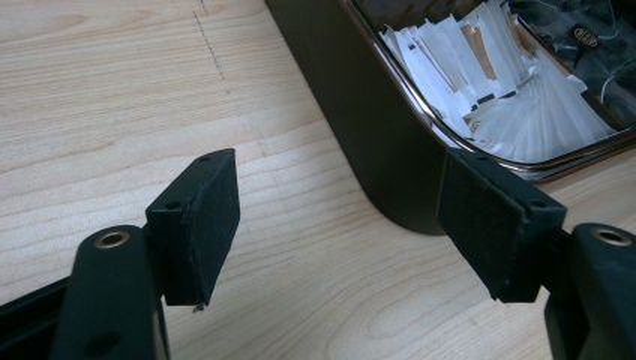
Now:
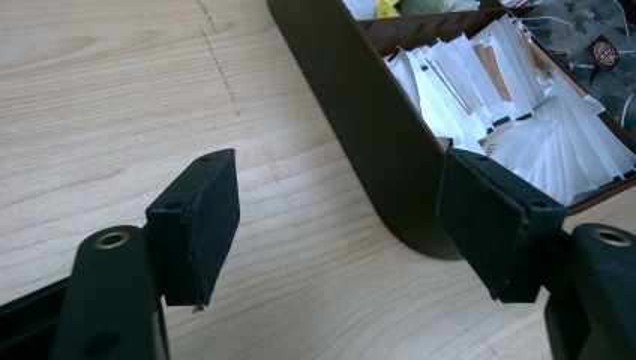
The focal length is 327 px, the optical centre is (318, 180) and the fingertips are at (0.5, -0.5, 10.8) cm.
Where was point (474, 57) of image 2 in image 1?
[461, 38]
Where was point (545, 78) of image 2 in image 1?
[529, 58]
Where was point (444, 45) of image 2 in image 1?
[432, 26]
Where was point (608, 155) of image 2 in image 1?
[587, 129]
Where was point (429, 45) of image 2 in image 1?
[417, 26]
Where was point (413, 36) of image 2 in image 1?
[402, 17]
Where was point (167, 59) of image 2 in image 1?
[158, 38]
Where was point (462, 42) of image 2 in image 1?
[450, 23]
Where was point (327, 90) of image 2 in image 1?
[316, 70]
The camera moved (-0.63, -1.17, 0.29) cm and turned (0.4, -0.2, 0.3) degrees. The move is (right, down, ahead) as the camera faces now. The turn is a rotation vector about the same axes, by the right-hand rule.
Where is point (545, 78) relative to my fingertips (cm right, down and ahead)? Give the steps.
Match in image 1: (529, 58)
Lens distortion: small
Corrected for the turn = (529, 58) rotated by (-0.4, 0.2, -0.3) degrees = (529, 59)
Shift in y = 59 - 78 = -19 px
Pixels from centre = 59 - 180 = -121 px
Depth = (focal length · move down - pixels from centre · move ahead) / shift = (327 · (-1.17) - (-121) · 0.29) / (-19) = (-382.59 - (-35.09)) / (-19) = -347.5 / (-19) = 18.3 cm
Right of the camera ≈ 12.9 cm
Down from the camera ≈ -5.8 cm
Offset = (right, down, depth) - fingertips = (12.9, -5.8, 18.3) - (0.5, -0.5, 10.8) = (12.4, -5.3, 7.5) cm
Between the fingers? no
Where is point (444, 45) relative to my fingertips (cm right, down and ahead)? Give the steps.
Match in image 1: (432, 26)
Lens distortion: small
Corrected for the turn = (432, 26) rotated by (-0.4, 0.2, -0.3) degrees = (432, 28)
Shift in y = 28 - 45 = -17 px
Pixels from centre = 28 - 180 = -152 px
Depth = (focal length · move down - pixels from centre · move ahead) / shift = (327 · (-1.17) - (-152) · 0.29) / (-17) = (-382.59 - (-44.08)) / (-17) = -338.51 / (-17) = 19.9 cm
Right of the camera ≈ 7.8 cm
Down from the camera ≈ -8.3 cm
Offset = (right, down, depth) - fingertips = (7.8, -8.3, 19.9) - (0.5, -0.5, 10.8) = (7.3, -7.8, 9.1) cm
Between the fingers? no
